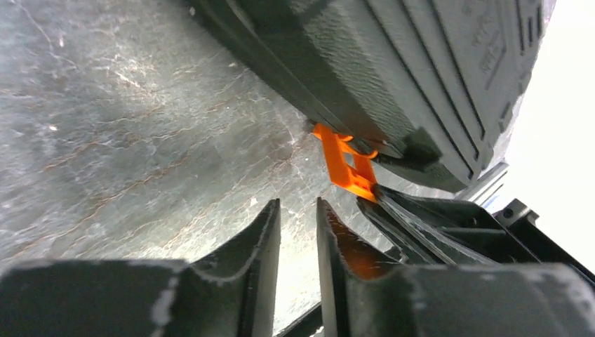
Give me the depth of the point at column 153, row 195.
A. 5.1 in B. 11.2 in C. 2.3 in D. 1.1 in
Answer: A
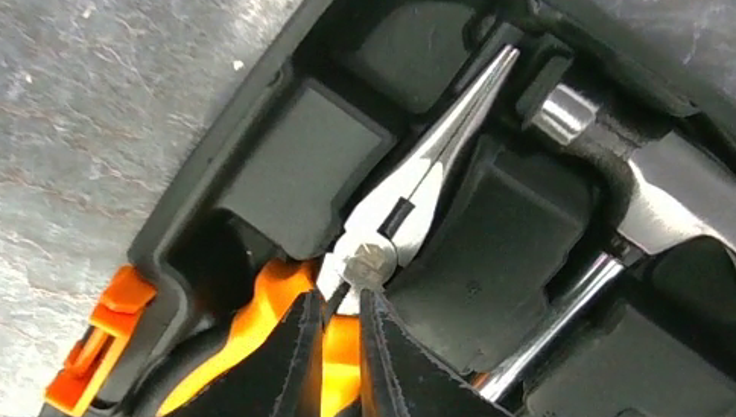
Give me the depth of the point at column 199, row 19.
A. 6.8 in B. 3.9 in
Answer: A
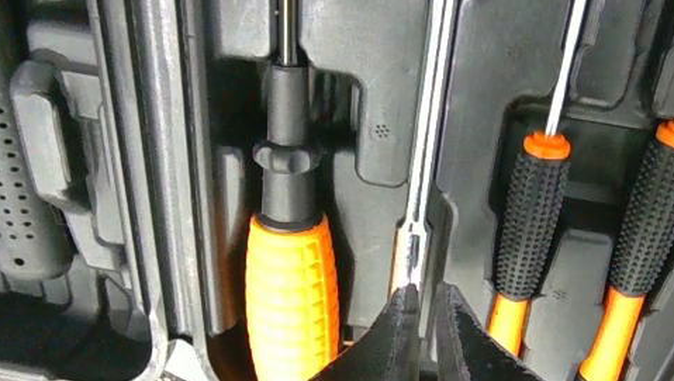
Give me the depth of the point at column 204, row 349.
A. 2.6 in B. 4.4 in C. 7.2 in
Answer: C
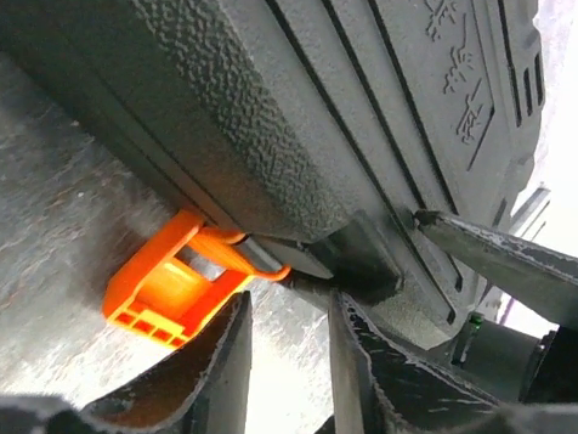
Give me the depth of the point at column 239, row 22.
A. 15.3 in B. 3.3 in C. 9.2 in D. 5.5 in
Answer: B
